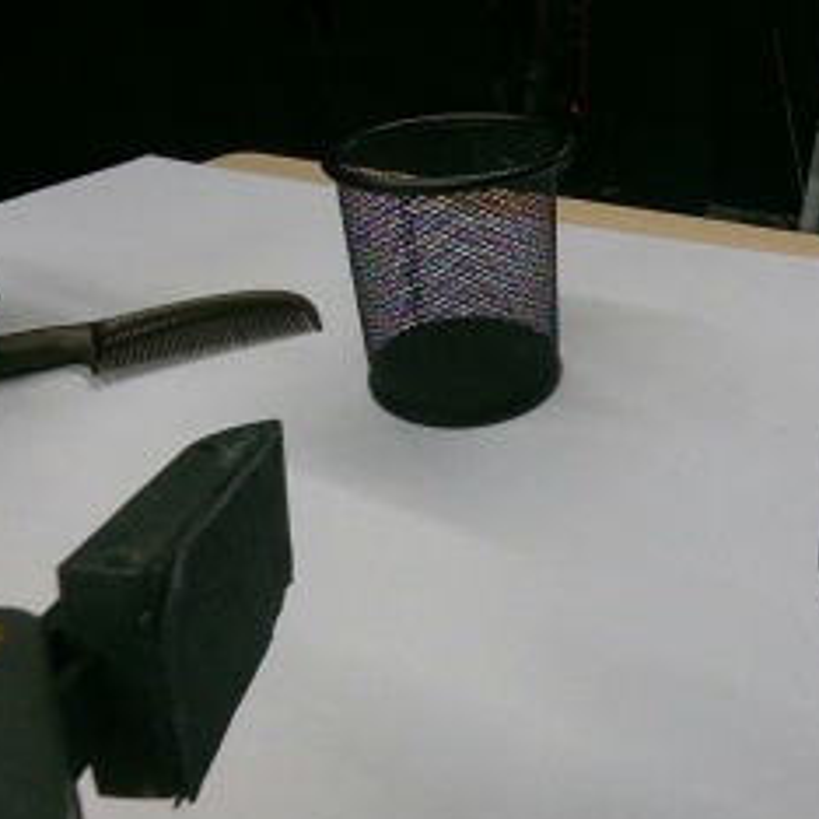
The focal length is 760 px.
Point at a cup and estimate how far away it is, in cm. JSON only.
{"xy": [481, 341], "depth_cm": 28.1}
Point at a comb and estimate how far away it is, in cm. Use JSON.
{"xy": [239, 320], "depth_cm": 36.9}
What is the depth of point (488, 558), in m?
0.241
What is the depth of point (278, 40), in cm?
143.2
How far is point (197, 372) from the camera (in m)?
0.347
